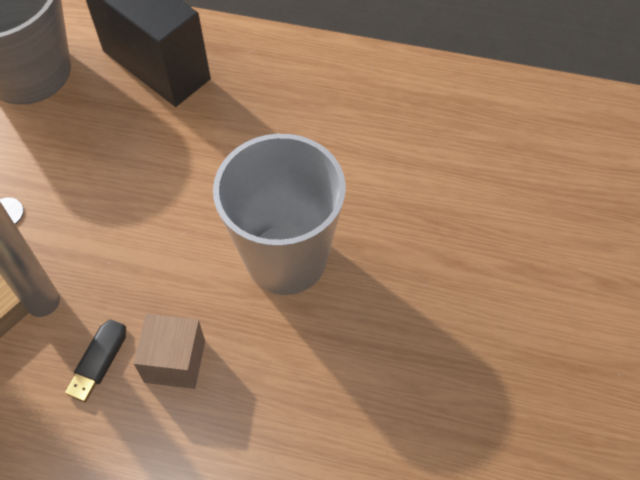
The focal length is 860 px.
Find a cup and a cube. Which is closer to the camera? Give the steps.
Cup: at (281, 207), depth ≈ 50.8 cm
Cube: at (170, 351), depth ≈ 45.5 cm
Compare the depths: 45.5 < 50.8
Closer: cube
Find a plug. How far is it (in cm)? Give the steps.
Pixel: (97, 359)
Edges: (75, 398), (118, 322)
Size in the image = √((118 - 75)² + (398 - 322)²) = 87 px
True size ≈ 4.8 cm
Depth = focal length · true size / size in the image = 860 · 4.8 / 87 = 47.4 cm
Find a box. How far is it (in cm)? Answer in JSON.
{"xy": [154, 43], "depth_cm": 52.3}
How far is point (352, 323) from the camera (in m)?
0.493
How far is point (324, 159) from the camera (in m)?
0.459
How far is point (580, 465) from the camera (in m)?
0.451
